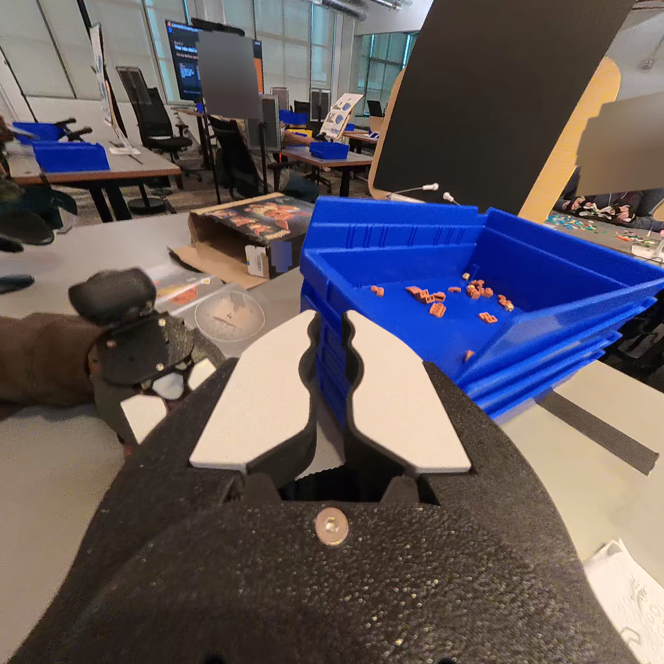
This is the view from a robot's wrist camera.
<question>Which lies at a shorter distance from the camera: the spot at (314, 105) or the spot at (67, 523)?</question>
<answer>the spot at (67, 523)</answer>
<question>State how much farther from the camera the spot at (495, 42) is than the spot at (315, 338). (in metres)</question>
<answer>approximately 0.311 metres</answer>
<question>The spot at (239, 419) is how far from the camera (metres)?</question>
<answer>approximately 0.073 metres</answer>
